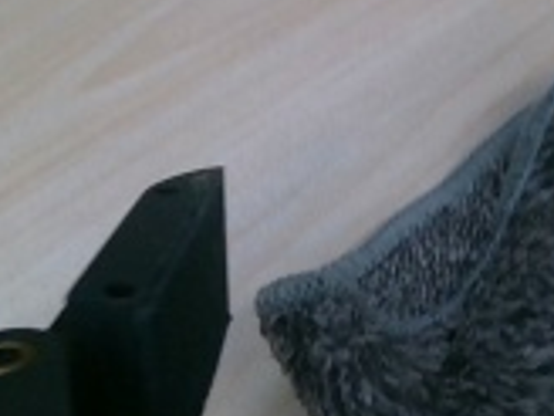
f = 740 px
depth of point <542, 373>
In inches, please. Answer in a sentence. In camera coordinates, point <542, 373> has a depth of 5.5 in.
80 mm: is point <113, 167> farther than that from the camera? yes
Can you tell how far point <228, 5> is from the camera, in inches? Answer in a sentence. From where the picture was taken, point <228, 5> is about 7.7 in away.
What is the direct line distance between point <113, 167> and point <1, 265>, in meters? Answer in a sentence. Going straight from point <113, 167> to point <1, 265> covers 0.033 m.
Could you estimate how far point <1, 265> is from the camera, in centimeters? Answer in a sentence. The depth of point <1, 265> is 17.1 cm.
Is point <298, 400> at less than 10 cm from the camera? no
